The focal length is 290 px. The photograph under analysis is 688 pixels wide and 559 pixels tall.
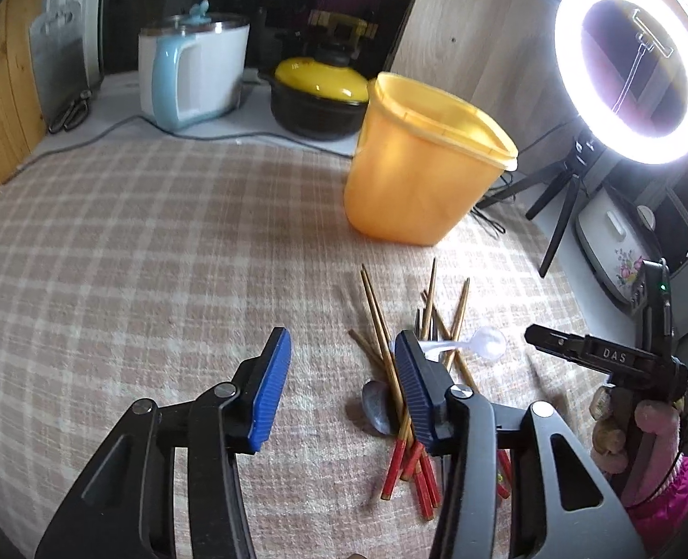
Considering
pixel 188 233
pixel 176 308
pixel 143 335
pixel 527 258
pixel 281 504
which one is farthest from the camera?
pixel 527 258

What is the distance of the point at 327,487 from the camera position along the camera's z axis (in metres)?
0.159

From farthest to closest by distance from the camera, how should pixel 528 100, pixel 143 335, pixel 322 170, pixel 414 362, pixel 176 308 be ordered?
1. pixel 528 100
2. pixel 322 170
3. pixel 176 308
4. pixel 143 335
5. pixel 414 362

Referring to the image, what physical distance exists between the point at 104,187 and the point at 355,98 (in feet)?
1.078

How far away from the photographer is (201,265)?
0.723 feet

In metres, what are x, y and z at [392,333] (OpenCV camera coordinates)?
(0.042, 0.046, 0.240)

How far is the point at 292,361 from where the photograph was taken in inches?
8.02

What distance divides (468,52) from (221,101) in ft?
1.374

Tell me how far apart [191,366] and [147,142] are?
30.1cm

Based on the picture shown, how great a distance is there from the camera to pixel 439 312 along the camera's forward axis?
0.871 feet

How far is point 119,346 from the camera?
163 millimetres

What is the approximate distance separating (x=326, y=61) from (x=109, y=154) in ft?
1.035

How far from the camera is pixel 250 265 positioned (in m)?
0.234

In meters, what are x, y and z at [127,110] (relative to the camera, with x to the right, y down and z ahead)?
(-0.357, -0.271, 0.307)

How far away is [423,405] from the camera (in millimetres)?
76

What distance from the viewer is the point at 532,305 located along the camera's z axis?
0.313 metres

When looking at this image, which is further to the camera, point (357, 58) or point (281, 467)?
point (357, 58)

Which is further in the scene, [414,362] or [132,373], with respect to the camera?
[132,373]

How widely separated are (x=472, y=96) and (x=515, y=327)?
0.420 meters

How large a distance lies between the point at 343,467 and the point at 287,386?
0.236 feet

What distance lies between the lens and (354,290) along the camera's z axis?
9.92 inches

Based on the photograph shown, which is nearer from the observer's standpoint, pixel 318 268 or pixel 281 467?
pixel 281 467

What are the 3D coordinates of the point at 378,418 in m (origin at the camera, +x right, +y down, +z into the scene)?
(0.025, 0.100, 0.187)
